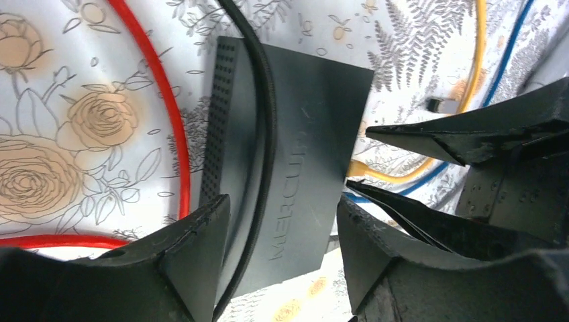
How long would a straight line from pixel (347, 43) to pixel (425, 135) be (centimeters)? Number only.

8

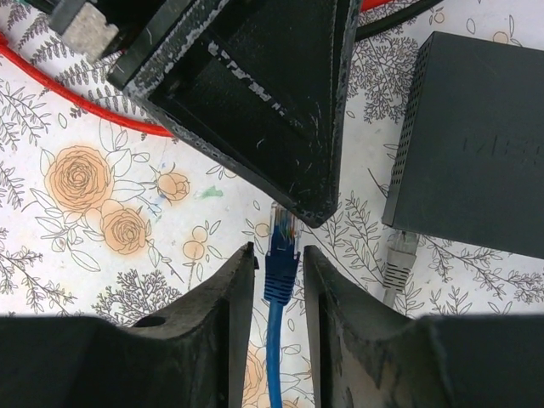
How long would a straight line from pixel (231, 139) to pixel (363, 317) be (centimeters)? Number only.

6

